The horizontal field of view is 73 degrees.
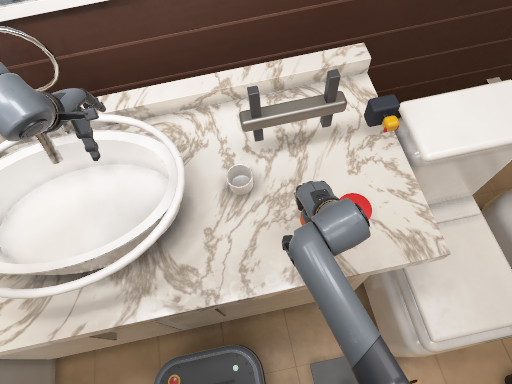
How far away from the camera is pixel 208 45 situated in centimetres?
114.1

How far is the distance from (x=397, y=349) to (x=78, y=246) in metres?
1.19

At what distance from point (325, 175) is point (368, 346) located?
0.56 metres

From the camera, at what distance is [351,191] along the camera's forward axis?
0.93 meters

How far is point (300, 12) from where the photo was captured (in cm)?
109.9

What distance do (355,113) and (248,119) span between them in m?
0.39

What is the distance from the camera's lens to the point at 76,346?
138.9cm

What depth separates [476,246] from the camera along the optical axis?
1.21 metres

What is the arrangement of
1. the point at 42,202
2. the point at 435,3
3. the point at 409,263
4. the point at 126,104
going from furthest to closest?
the point at 435,3 → the point at 126,104 → the point at 42,202 → the point at 409,263

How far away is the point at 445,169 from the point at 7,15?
128.0cm

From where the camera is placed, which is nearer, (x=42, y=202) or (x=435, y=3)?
(x=42, y=202)

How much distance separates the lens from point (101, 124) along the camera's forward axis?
1070mm

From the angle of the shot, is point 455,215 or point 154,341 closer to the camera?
point 455,215

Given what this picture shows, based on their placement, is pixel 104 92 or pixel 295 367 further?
pixel 295 367

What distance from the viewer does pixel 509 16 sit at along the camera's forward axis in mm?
1286

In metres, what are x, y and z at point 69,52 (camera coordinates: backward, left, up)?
(-1.064, 0.571, 0.427)

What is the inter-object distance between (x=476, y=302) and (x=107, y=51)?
1.43 metres

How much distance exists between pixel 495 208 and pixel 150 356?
1696 mm

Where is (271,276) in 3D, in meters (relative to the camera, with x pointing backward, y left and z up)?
(-0.843, -0.038, -0.205)

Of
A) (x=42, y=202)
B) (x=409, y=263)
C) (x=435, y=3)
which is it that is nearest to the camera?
(x=409, y=263)

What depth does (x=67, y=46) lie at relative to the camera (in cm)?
104.5

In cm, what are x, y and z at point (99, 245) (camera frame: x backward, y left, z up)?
(-88.1, 39.6, -13.6)

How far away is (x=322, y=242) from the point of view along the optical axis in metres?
0.52
